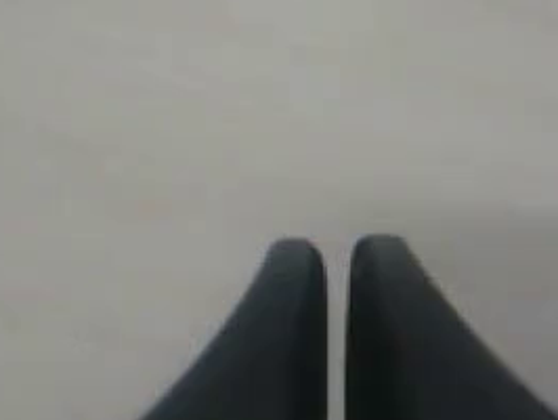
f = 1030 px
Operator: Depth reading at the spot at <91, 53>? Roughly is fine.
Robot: 46 centimetres
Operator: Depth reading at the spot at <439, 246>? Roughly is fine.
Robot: 42 centimetres
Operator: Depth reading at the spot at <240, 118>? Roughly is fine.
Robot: 45 centimetres
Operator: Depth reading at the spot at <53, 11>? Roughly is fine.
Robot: 48 centimetres
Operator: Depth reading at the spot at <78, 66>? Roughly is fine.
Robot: 45 centimetres
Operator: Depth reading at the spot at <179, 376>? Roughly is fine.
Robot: 34 centimetres
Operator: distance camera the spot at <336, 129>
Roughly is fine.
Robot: 46 centimetres
